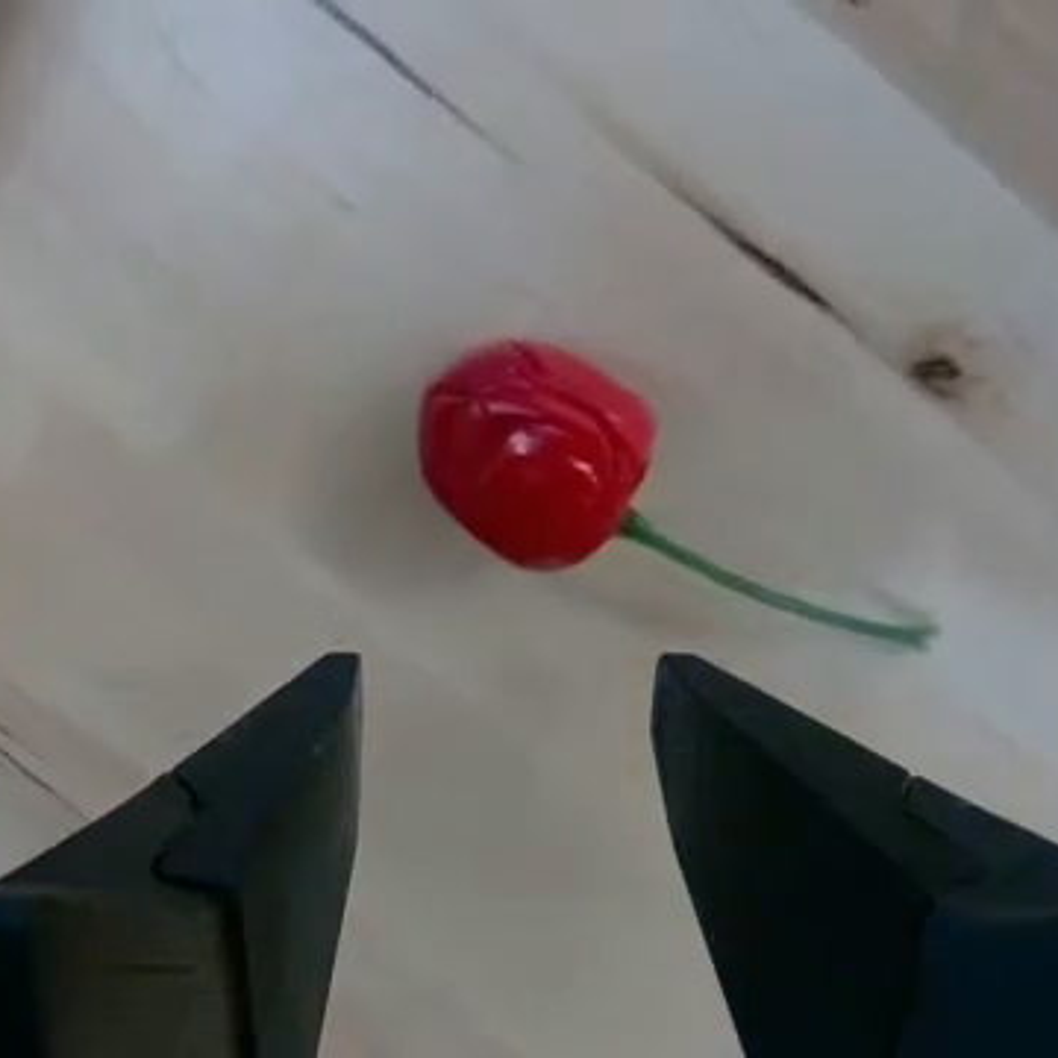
the red cherry near (539, 451) width estimate: 1.0 in
depth reading for the red cherry near (539, 451): 3.8 in
